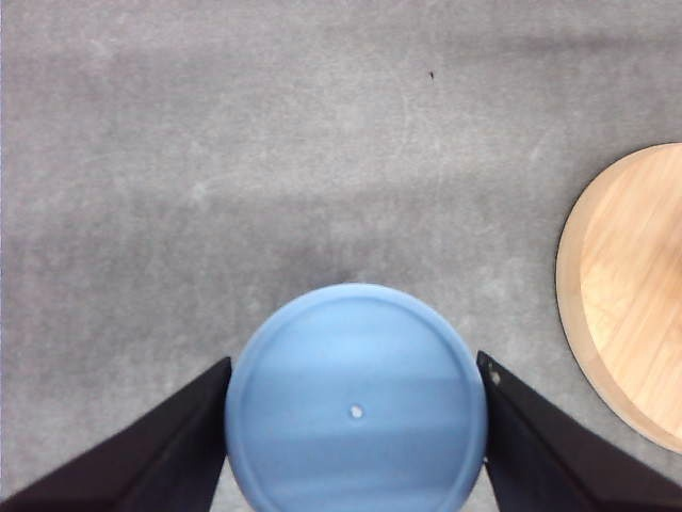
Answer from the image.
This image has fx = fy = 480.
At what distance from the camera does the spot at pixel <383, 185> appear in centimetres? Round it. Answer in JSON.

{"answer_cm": 23}

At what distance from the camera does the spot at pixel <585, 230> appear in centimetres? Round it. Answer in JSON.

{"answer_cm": 23}

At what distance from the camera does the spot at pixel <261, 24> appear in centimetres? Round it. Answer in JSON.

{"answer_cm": 24}

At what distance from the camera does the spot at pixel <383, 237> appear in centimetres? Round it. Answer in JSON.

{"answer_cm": 23}

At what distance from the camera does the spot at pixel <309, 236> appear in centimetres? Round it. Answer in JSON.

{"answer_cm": 23}

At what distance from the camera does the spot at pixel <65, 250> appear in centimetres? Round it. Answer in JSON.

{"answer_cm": 21}

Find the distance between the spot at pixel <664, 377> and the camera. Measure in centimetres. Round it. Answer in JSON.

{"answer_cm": 22}

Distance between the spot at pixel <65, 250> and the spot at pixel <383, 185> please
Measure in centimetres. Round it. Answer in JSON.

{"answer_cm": 15}

